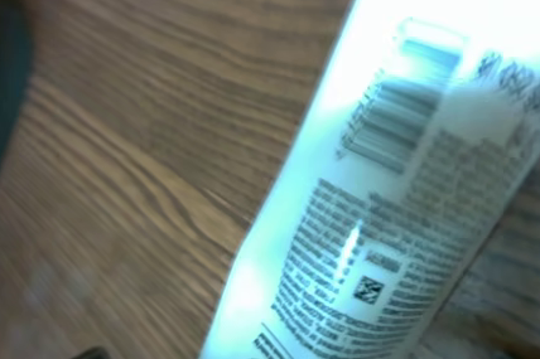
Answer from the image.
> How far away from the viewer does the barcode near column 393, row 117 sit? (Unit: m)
0.068 m or so.
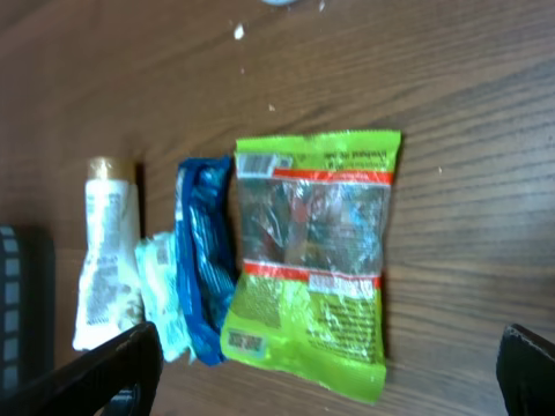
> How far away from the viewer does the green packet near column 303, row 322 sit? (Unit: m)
0.266 m or so.
